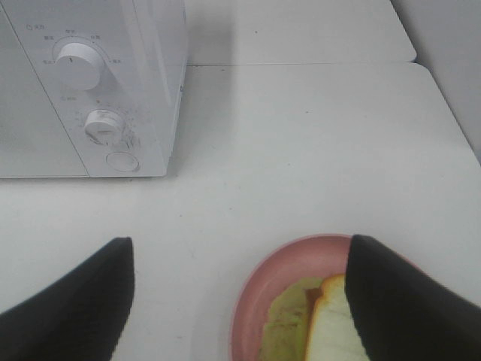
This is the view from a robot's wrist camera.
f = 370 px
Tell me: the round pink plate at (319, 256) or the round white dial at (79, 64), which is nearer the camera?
round white dial

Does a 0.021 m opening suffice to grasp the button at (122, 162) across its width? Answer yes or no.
No

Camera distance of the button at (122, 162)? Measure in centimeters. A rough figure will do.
43

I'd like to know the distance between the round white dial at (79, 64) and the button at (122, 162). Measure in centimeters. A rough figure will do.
15

